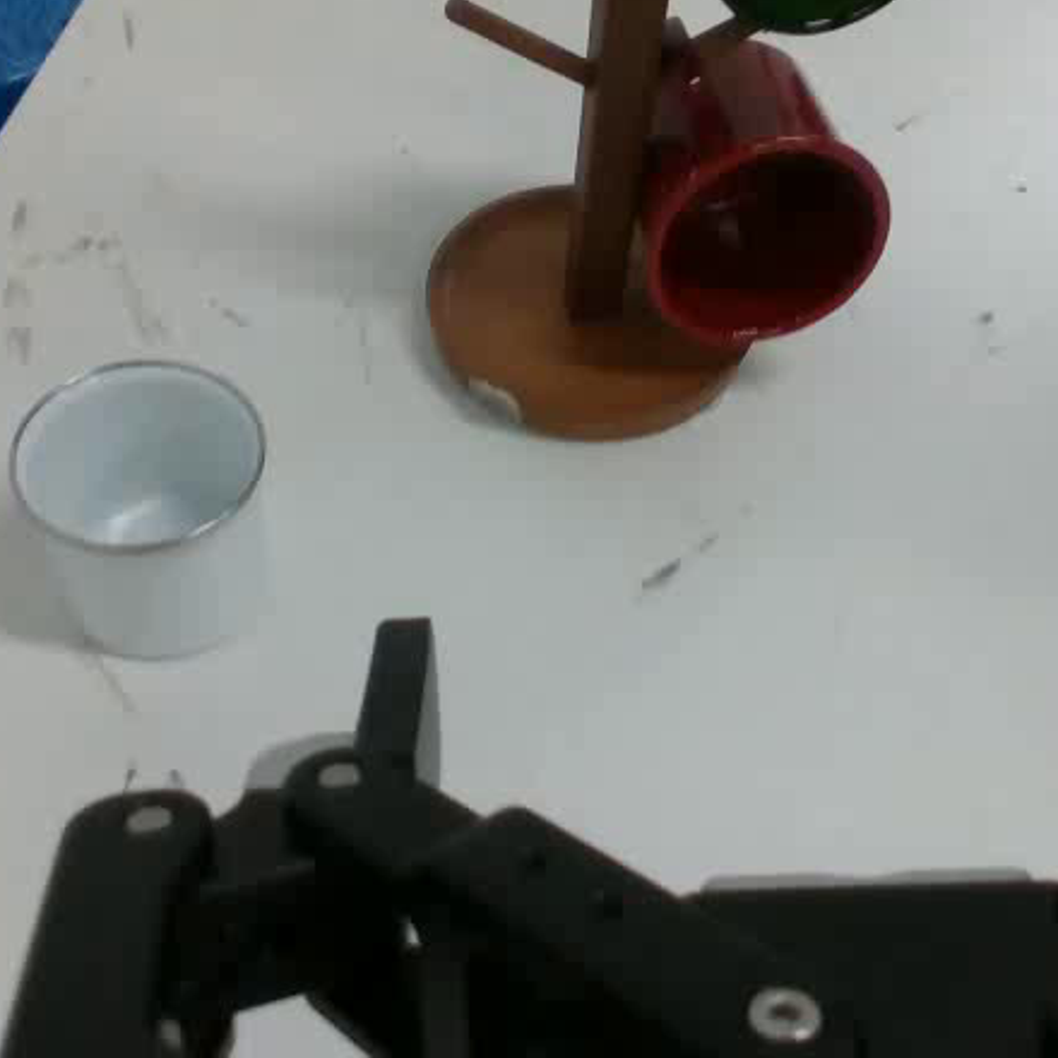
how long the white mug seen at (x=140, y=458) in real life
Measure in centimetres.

Around 10.7 centimetres, longest side.

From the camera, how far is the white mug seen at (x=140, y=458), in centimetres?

55.5 centimetres, roughly.

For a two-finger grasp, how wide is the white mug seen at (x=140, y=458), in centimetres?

Approximately 7.6 centimetres.

